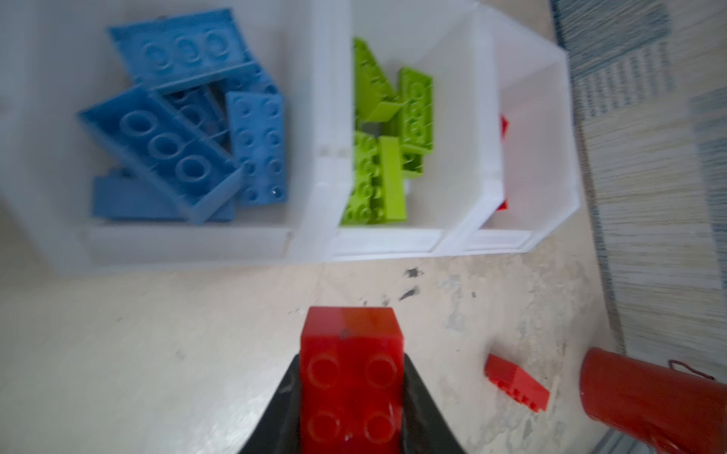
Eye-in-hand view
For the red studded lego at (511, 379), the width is 3 cm.
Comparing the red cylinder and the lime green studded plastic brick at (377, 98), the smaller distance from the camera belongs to the lime green studded plastic brick.
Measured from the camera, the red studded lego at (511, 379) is 25 cm away.
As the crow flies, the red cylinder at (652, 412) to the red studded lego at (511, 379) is 20 cm.
